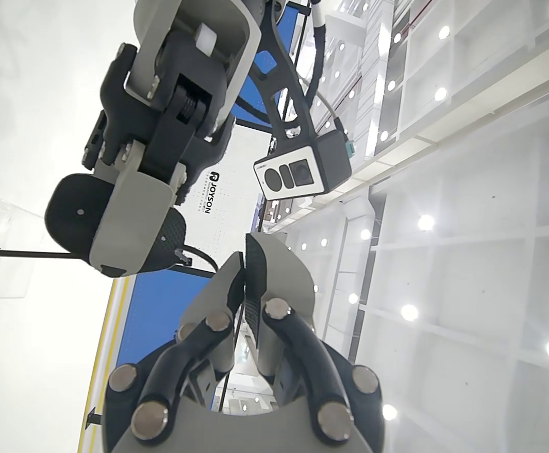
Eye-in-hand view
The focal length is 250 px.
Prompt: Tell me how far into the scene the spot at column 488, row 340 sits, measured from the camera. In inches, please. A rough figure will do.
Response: about 86 in

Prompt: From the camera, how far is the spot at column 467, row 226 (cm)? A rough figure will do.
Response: about 256 cm

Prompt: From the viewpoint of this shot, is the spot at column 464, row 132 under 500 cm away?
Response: yes

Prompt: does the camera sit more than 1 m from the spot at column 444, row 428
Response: yes

